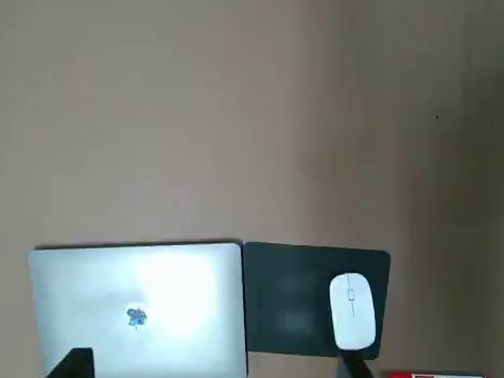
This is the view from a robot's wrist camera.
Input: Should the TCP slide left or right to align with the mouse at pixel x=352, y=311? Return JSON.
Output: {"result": "right"}
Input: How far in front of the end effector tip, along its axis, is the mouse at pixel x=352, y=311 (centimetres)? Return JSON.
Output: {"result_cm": 39.9}
